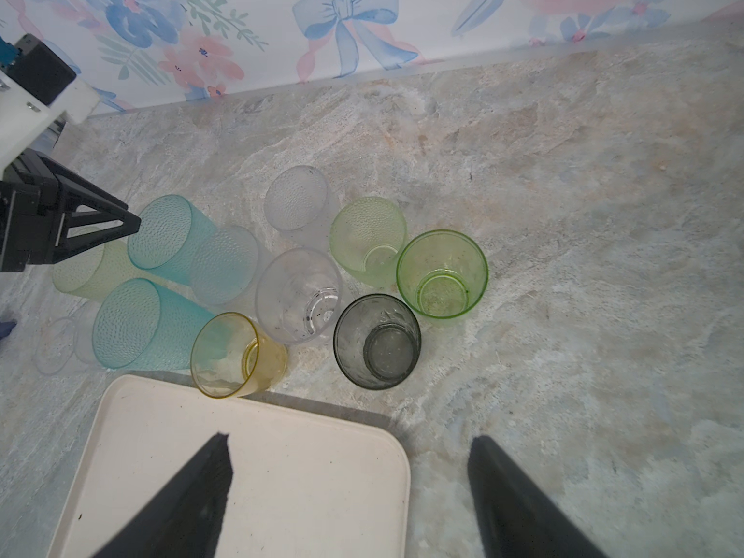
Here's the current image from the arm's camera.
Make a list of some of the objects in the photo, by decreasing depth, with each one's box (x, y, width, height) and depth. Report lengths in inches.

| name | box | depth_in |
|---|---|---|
| clear glass cup | [34, 300, 67, 76] | 18.4 |
| clear glass cup | [127, 194, 90, 92] | 12.9 |
| white tray | [49, 375, 361, 183] | 12.4 |
| clear glass cup | [190, 226, 80, 82] | 12.4 |
| clear glass cup | [92, 279, 122, 92] | 11.8 |

